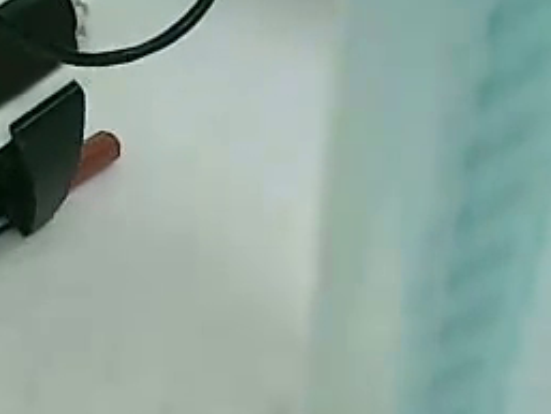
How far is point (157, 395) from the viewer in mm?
286

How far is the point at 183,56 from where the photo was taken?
414 mm

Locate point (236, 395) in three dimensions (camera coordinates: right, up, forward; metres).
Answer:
(-0.011, -0.055, 0.285)

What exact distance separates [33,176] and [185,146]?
7.1cm

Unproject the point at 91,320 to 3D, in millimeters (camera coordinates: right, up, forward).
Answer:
(-55, -35, 308)

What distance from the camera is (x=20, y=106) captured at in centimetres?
30.2

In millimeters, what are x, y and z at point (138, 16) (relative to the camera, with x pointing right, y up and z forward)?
(-56, 80, 436)

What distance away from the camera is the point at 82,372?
293mm

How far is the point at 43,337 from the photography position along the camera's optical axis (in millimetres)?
303

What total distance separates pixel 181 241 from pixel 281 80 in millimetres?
101

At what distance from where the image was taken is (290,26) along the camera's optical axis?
43.4 centimetres

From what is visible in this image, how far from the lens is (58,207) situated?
33.8 cm

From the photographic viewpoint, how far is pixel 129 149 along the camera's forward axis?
370mm

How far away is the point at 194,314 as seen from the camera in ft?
1.017
